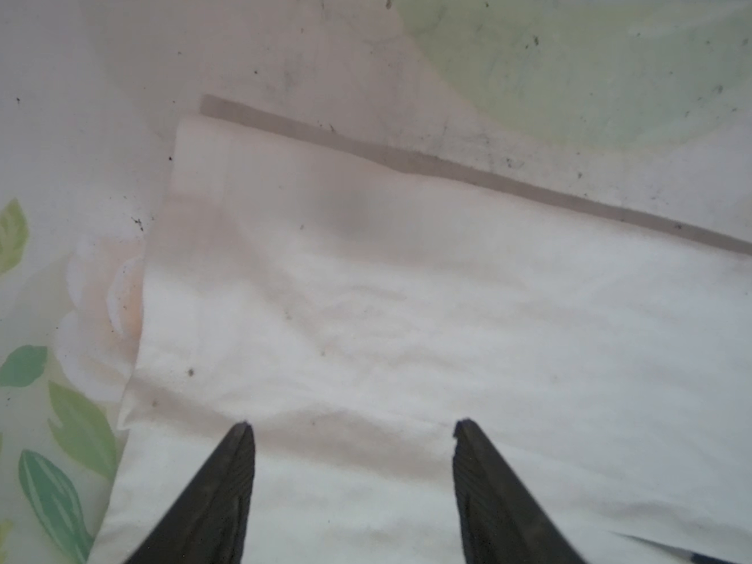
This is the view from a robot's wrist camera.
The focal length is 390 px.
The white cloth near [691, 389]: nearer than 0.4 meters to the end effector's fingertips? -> yes
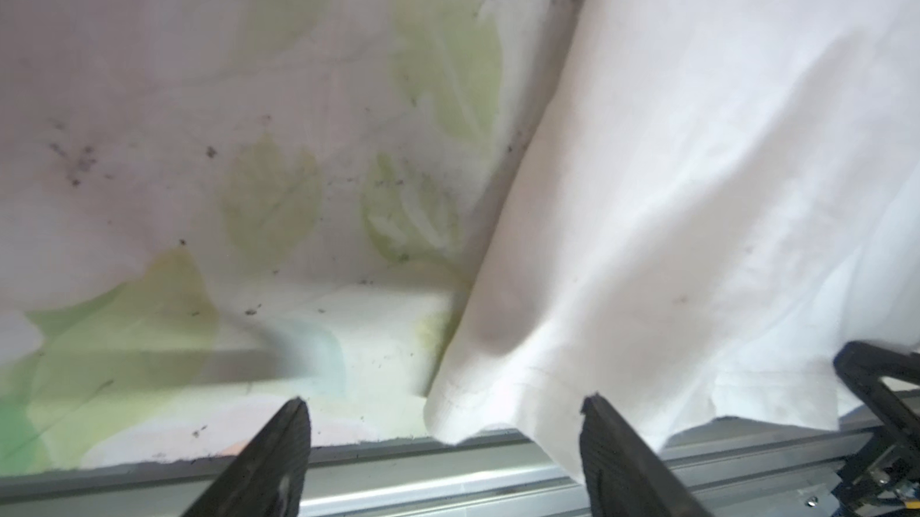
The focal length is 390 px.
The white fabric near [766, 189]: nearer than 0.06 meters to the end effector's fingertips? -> no
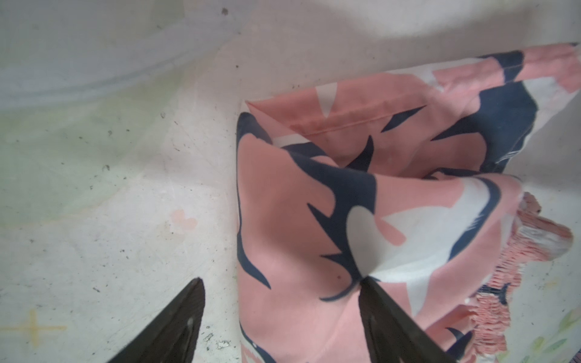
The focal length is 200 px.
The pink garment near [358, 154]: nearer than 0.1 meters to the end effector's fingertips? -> yes
